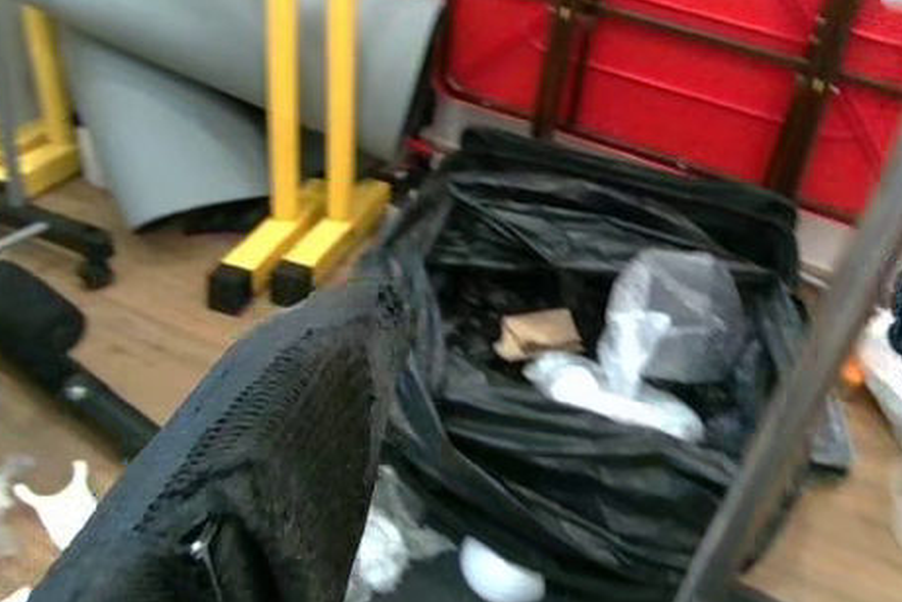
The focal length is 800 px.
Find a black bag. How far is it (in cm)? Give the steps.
Position in the image: (524, 224)
Endpoints: (467, 534), (646, 170)
Span in the image = √((646 − 467)² + (534 − 170)²) = 406 px
Actual span ≈ 46.5 cm
Distance from the camera = focal length × actual span / span in the image = 800 × 46.5 / 406 = 91.6 cm
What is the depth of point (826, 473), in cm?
101.7
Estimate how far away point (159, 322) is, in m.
1.074
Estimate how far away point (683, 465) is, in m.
0.732
